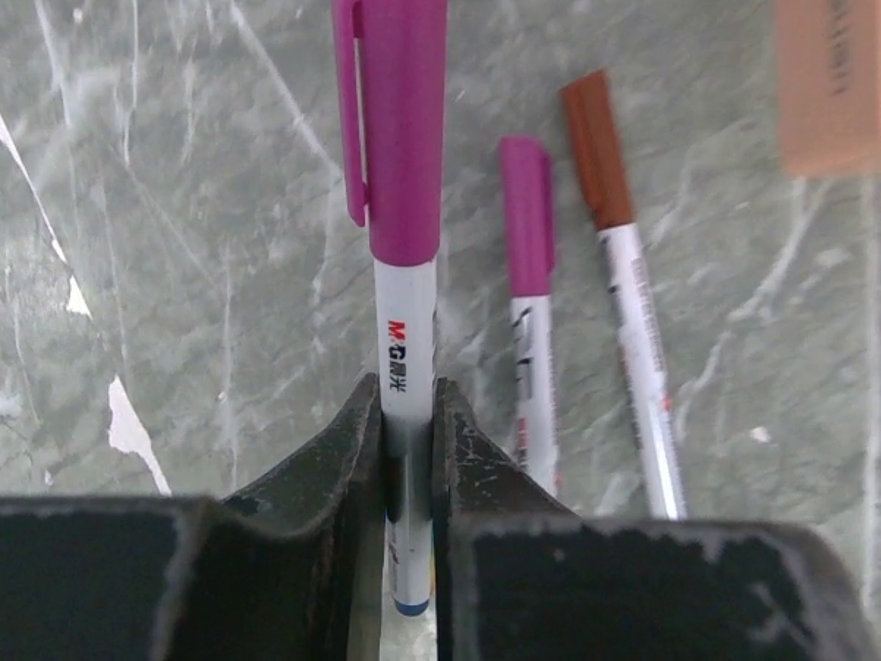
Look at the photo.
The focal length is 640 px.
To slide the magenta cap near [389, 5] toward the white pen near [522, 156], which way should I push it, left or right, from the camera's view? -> right
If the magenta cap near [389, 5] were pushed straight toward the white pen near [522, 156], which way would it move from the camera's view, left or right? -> right
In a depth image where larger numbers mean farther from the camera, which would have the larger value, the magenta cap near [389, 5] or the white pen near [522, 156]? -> the white pen
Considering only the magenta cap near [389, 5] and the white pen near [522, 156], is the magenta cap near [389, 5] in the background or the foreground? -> the foreground
